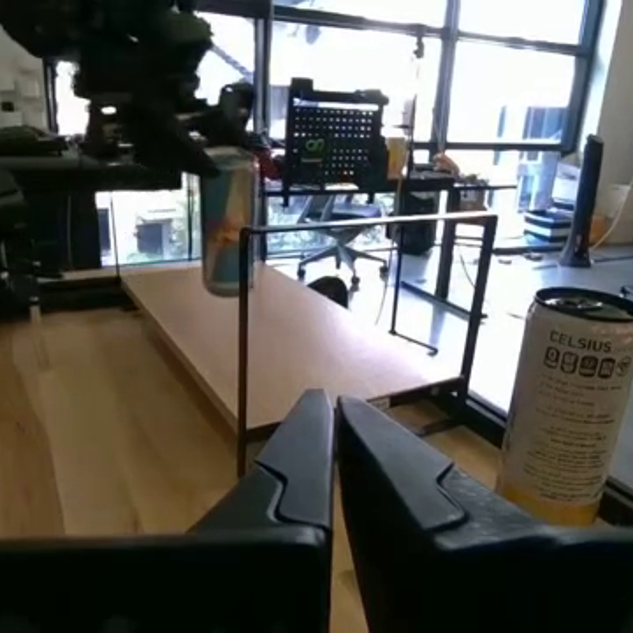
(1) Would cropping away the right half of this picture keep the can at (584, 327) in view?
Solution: no
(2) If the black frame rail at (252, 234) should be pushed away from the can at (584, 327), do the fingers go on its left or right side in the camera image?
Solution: right
